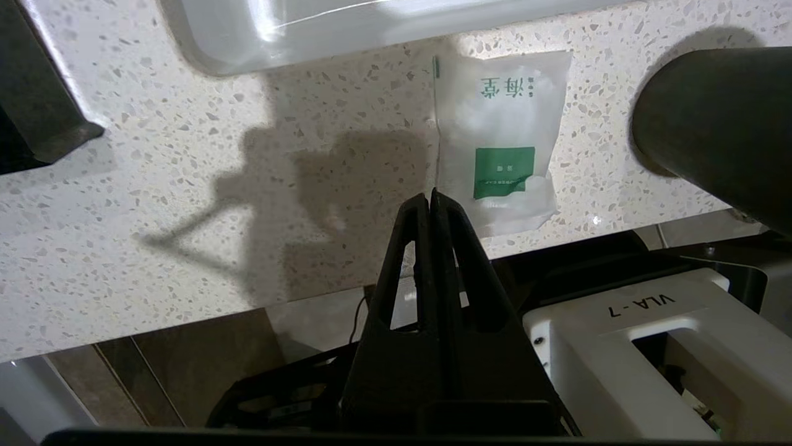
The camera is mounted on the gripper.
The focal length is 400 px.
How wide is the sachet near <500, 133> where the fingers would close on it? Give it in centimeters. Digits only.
5.7
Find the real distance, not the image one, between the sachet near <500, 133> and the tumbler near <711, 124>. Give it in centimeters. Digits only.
8.5
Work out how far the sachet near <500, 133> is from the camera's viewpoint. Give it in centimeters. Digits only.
19.2
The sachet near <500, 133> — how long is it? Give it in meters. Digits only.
0.092
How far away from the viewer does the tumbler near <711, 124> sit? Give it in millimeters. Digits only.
164
